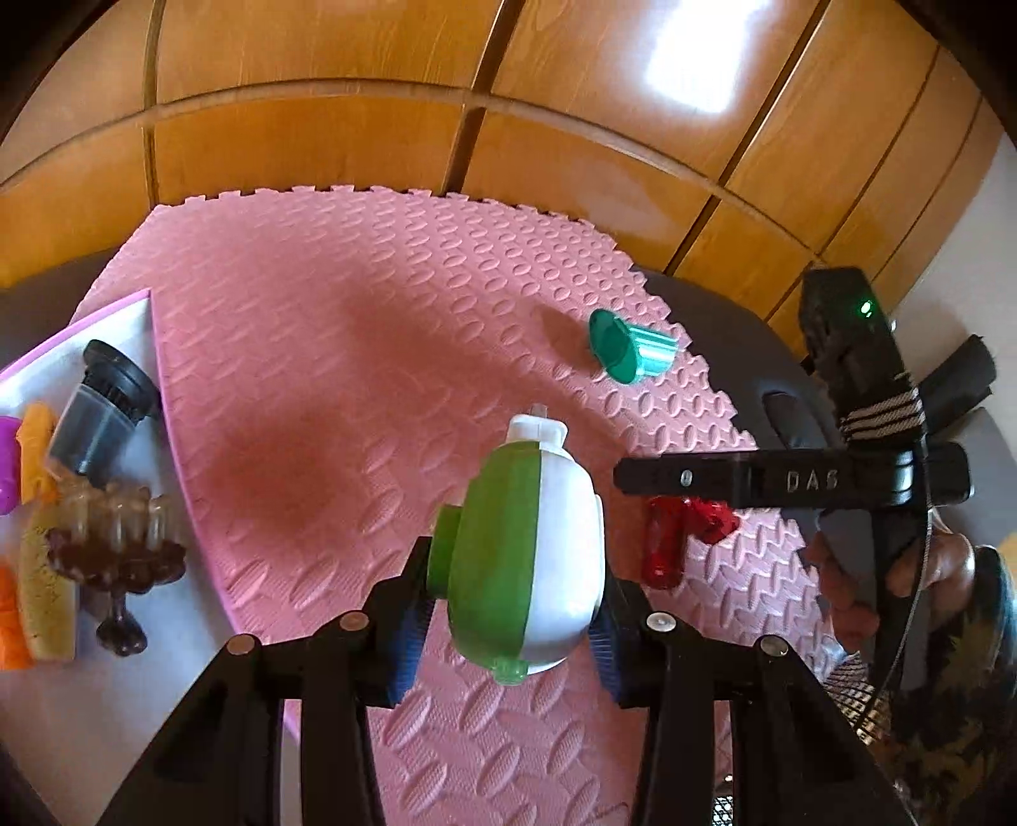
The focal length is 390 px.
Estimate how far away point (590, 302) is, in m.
0.337
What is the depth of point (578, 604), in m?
0.083
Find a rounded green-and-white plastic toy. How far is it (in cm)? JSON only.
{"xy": [517, 560], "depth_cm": 8.4}
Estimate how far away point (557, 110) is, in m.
0.324
